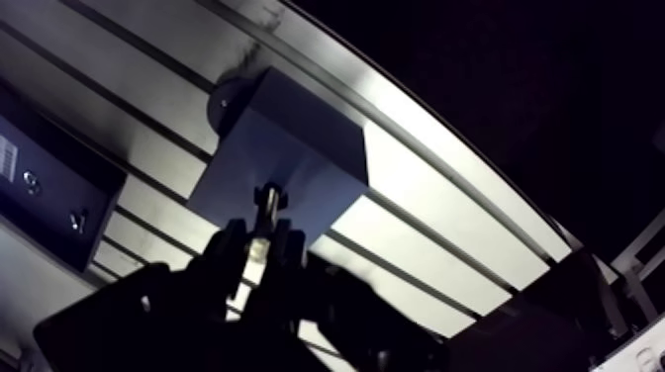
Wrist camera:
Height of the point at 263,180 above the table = 7.0 cm
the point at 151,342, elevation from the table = 18.6 cm
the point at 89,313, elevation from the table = 17.6 cm
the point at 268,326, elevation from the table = 17.4 cm
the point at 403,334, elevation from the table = 17.2 cm
